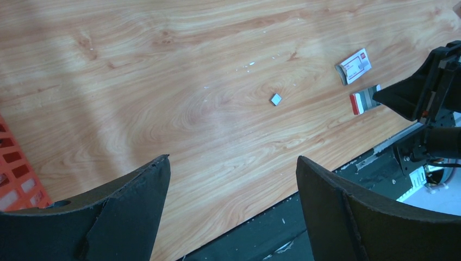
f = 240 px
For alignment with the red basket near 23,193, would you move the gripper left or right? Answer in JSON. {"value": "left"}
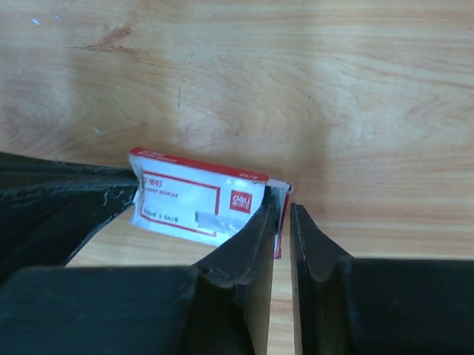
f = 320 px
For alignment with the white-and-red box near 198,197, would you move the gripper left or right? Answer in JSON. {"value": "left"}
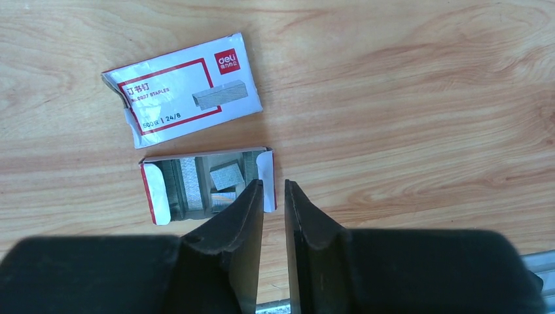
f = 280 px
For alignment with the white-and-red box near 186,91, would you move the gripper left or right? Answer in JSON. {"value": "left"}
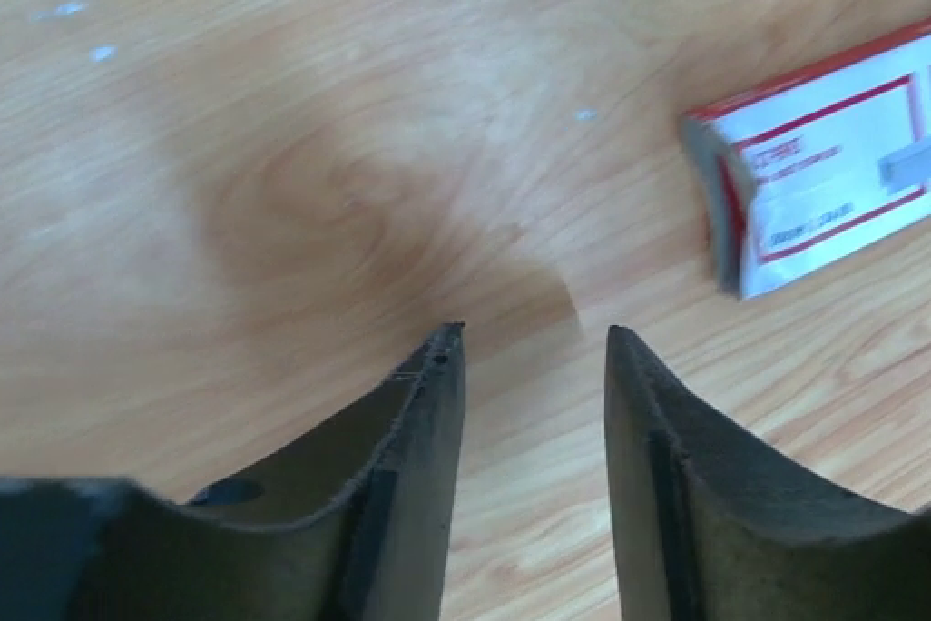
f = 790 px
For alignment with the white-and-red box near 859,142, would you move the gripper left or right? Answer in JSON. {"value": "right"}
